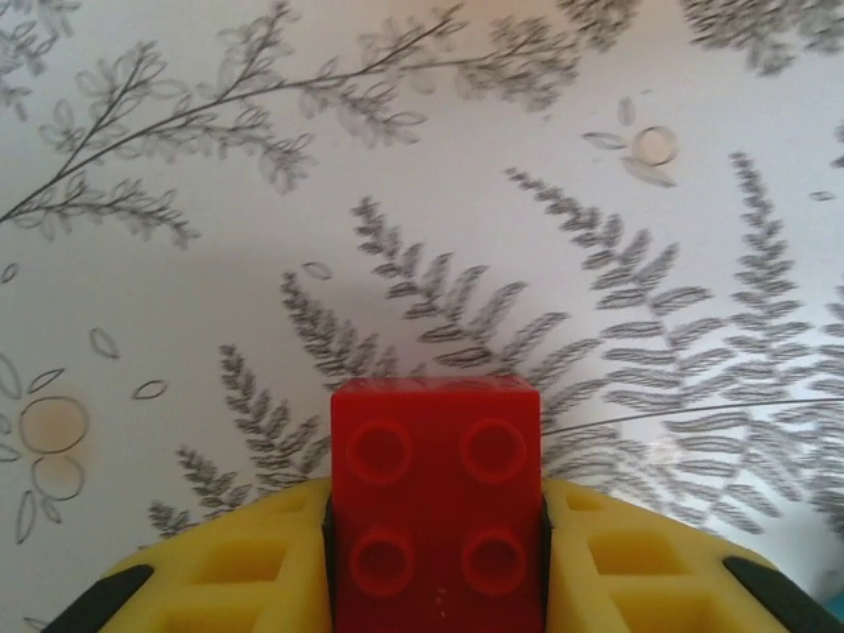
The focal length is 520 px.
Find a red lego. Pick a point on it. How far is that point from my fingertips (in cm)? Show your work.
Where the fingertips would meet: at (436, 505), depth: about 9.4 cm
Red lego: at (438, 480), depth: about 7.8 cm
Ahead = object depth - fingertip depth = 7.8 - 9.4 = -1.6 cm
Right of the fingertips: about 0.0 cm
Down from the fingertips: about -1.0 cm
Total distance = sqrt(ahead^2 + right^2 + down^2) = sqrt((-1.6)^2 + 0.0^2 + (-1.0)^2) = 1.9 cm
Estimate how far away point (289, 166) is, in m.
0.096
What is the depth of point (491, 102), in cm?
9.7
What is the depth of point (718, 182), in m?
0.097
